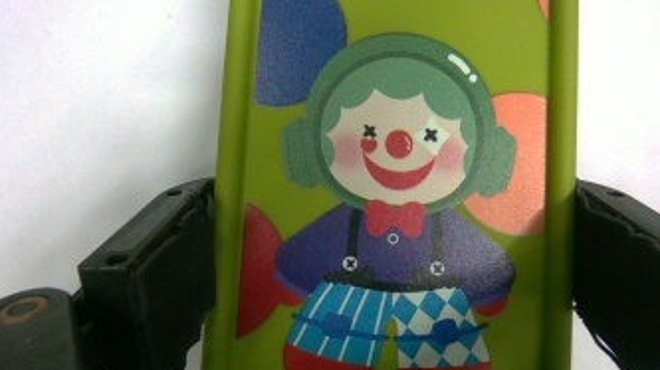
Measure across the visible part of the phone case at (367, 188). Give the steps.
Physical span ≈ 6.8 cm
Endpoints: (216, 186), (571, 193)
Apparent span = √((571 - 216)² + (193 - 186)²) = 355 px
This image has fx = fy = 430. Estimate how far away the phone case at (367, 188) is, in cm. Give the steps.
Distance = focal length · physical span / apparent span = 430 · 6.8 / 355 = 8.2 cm
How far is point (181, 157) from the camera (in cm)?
12.3
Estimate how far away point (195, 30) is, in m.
0.129
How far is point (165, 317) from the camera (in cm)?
6.8
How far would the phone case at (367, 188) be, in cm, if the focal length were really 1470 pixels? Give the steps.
Distance = focal length · physical span / apparent span = 1470 · 6.8 / 355 = 28.2 cm
